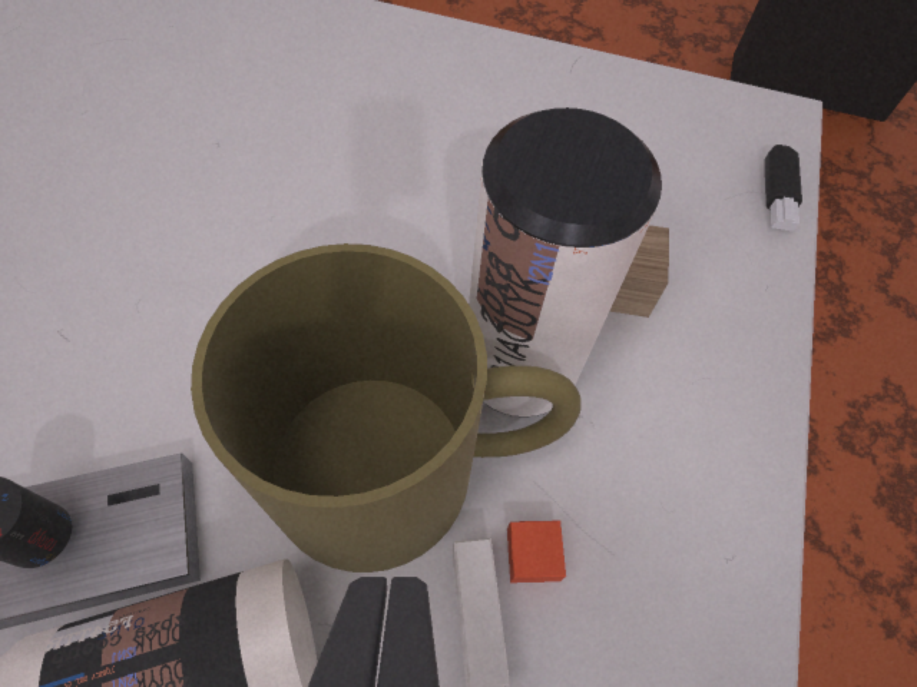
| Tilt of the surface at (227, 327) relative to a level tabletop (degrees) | 90 |
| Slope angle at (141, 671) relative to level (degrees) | 0 |
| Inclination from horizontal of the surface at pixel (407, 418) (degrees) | 0 |
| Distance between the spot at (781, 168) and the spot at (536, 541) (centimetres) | 24.6 |
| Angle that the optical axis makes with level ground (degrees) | 62 |
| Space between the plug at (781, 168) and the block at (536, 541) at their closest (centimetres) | 20.1 |
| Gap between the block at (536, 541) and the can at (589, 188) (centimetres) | 4.8 |
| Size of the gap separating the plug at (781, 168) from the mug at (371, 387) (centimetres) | 18.2 |
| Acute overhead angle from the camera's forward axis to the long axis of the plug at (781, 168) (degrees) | 7 |
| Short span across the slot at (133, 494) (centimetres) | 0.5 |
